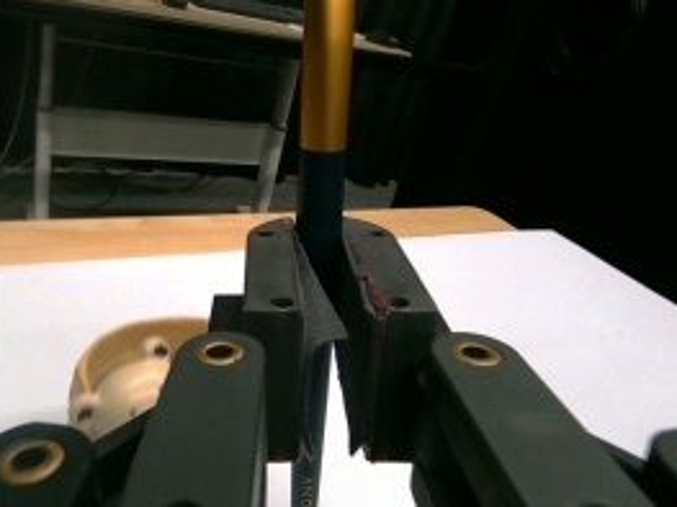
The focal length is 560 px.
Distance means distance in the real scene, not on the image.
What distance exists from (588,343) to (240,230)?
1.004 feet

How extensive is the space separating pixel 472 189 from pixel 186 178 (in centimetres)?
116.4

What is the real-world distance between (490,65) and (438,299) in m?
1.203

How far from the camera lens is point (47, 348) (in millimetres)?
294

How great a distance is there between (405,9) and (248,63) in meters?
0.974

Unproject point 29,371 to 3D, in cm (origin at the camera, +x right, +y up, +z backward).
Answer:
(-16.3, -6.3, -27.6)

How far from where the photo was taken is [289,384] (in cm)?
7.8

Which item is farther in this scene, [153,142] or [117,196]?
[117,196]

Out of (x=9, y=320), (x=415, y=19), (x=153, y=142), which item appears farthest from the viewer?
(x=415, y=19)

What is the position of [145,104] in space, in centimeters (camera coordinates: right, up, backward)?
(-57.7, 44.7, -159.9)

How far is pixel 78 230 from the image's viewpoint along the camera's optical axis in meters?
0.442

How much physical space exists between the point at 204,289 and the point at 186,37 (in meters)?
0.824

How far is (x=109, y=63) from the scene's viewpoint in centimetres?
147.5

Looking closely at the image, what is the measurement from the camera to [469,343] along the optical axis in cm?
7.7

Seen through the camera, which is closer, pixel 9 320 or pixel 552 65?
pixel 9 320

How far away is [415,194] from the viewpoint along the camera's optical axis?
1.688 m

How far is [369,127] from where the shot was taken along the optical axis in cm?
256.2

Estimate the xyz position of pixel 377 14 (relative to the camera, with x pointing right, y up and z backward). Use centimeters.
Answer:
(15.5, 99.3, -233.1)

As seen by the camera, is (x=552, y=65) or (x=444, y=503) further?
(x=552, y=65)

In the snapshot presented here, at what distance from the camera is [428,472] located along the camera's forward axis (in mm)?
77

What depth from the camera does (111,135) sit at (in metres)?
1.585

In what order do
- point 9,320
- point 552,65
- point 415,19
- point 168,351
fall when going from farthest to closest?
point 415,19 → point 552,65 → point 9,320 → point 168,351

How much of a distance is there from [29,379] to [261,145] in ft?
5.486
